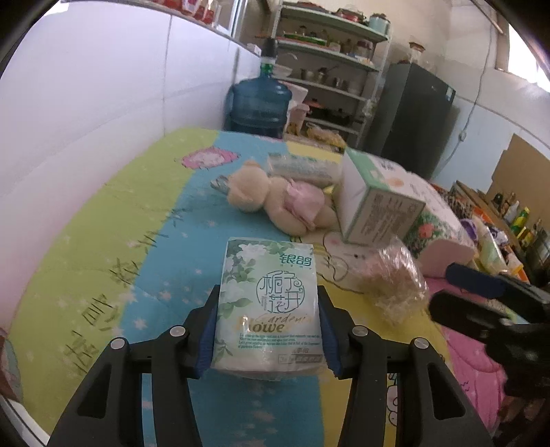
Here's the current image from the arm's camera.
Question: Ranking the point at (276, 246) and the point at (298, 206) by distance from the camera, which comes out farther?
Answer: point at (298, 206)

Question: Ranking the point at (213, 410) and the point at (394, 172) by distance from the camera, which comes out farther?
Answer: point at (394, 172)

Question: Ranking the point at (152, 306) and the point at (220, 338) by distance from the camera, which comes out farther?
Answer: point at (152, 306)

Question: Please report the distance between the lens and the point at (283, 386). (in cm) Digits only.
Answer: 9.8

